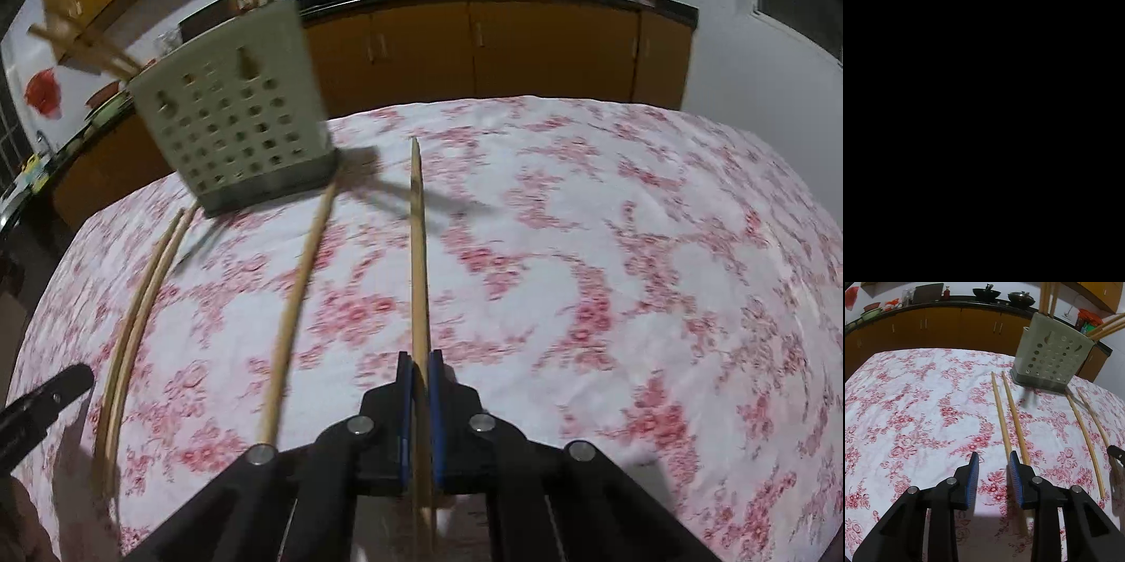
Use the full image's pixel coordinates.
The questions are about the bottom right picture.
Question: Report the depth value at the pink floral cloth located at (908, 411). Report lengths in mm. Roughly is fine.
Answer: 164 millimetres

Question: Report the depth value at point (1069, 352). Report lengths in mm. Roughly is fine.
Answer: 177 millimetres

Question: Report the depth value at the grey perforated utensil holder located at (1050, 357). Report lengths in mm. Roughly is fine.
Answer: 192 millimetres

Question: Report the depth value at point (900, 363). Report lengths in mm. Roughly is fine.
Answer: 242 millimetres

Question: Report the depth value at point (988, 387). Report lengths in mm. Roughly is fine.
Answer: 222 millimetres

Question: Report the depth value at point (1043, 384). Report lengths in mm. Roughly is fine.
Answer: 243 millimetres

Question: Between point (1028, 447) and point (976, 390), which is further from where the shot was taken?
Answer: Point (976, 390)

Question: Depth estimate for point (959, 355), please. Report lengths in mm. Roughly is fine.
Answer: 288 millimetres

